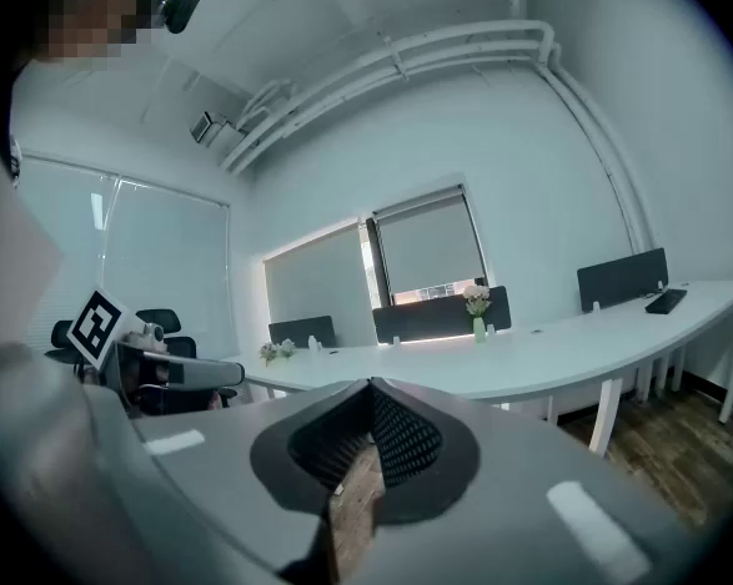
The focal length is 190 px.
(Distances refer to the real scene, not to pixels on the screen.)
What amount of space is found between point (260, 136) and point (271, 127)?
0.596 feet

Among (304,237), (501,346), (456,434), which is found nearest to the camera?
(456,434)

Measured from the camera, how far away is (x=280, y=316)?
6.181 ft

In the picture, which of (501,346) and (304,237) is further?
(304,237)

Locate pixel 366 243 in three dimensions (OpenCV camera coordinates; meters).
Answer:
(-0.002, -0.397, 1.508)

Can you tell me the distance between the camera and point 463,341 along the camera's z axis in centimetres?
90.2

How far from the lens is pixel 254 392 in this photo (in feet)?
5.39

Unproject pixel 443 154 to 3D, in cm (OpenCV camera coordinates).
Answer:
(50.7, -92.8, 102.7)

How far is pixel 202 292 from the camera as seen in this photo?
1447 millimetres

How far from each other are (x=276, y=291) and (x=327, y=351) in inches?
39.31

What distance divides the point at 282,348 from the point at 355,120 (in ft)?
6.60

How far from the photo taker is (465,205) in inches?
45.29

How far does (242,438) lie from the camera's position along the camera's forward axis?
4.5 cm

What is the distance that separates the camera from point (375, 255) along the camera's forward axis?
4.865ft

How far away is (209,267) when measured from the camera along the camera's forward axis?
4.990 feet

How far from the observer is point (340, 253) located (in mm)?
1538

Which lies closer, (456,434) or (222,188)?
(456,434)

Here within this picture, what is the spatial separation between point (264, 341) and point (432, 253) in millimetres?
1855

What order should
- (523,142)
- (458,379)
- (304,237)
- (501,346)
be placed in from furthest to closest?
(304,237) → (523,142) → (501,346) → (458,379)

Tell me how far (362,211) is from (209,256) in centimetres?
152.6

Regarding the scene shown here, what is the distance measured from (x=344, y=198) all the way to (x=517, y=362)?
57.83 inches

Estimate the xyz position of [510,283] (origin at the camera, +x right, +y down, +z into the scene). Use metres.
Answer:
(0.803, -0.046, 0.894)
